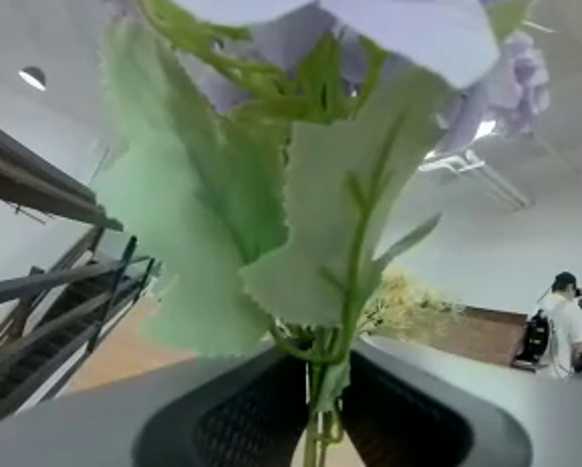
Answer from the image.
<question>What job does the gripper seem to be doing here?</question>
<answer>Gripping a flower by its stem</answer>
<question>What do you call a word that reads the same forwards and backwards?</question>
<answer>A word that reads the same in both directions is called a palindrome.</answer>
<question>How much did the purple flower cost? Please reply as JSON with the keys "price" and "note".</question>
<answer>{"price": null, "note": "The photo doesn't show what the flower cost, so I can't tell."}</answer>
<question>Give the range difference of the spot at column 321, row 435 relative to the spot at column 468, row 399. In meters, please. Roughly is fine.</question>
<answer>0.04</answer>
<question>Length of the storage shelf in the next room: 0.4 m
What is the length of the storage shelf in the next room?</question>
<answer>0.4 m</answer>
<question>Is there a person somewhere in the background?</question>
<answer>Yes, a person in a white shirt is standing at the right side.</answer>
